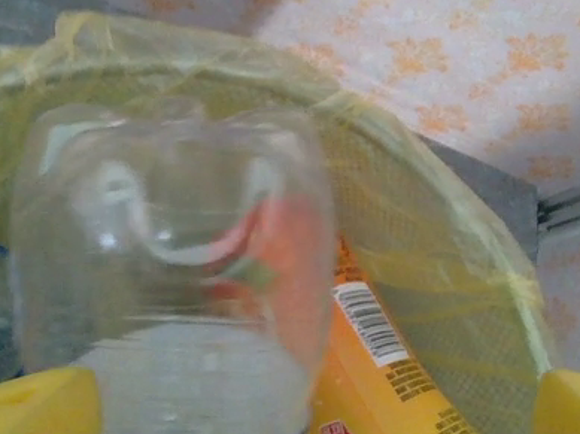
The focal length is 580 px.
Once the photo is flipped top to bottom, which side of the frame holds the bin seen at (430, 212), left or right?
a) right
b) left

a

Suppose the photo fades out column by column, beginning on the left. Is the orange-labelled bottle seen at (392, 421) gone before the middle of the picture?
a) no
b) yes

a

